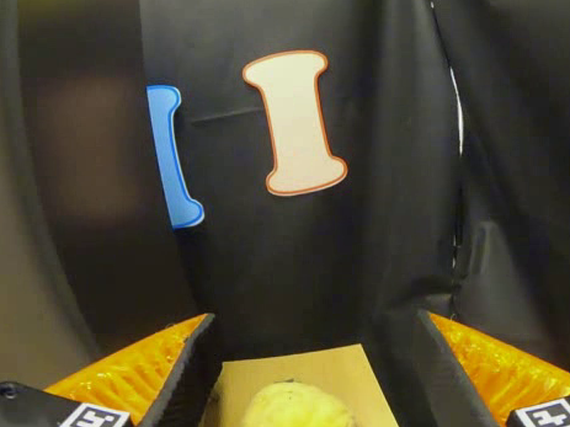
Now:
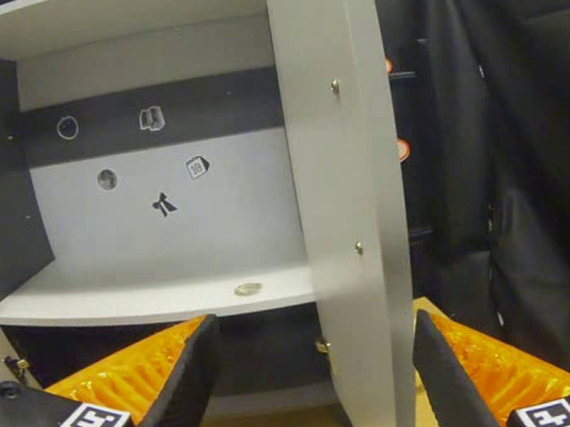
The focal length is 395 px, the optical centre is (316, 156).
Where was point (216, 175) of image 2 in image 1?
hidden
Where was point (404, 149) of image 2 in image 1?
[342, 169]
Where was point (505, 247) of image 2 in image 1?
[469, 291]
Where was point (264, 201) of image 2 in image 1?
hidden
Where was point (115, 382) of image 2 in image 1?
on the gripper
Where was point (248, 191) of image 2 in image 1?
hidden
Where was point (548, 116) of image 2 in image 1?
[527, 136]
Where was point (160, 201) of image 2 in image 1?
hidden
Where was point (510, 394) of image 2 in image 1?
on the gripper
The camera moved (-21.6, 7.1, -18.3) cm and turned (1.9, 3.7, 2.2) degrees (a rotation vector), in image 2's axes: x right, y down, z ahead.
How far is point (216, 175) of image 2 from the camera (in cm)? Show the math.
Match in image 1: hidden, so can't triangulate
Depth by eye ≈ 65.5 cm
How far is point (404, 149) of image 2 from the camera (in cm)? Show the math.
Match in image 1: (342, 169)
Lens distortion: small
With the camera's turn undone = (342, 169) rotated by (-1.9, -3.7, -2.2) degrees = (317, 182)
Parallax in x = 317 − 404 = -87 px
Pixels from centre = 317 − 316 = 1 px
Depth = (focal length × move right − pixels from centre × move ahead) / parallax = (395 × (-21.6) − 1 × (-18.3)) / (-87) = (-8532 − (-18.3)) / (-87) = -8513.7 / (-87) = 97.9 cm
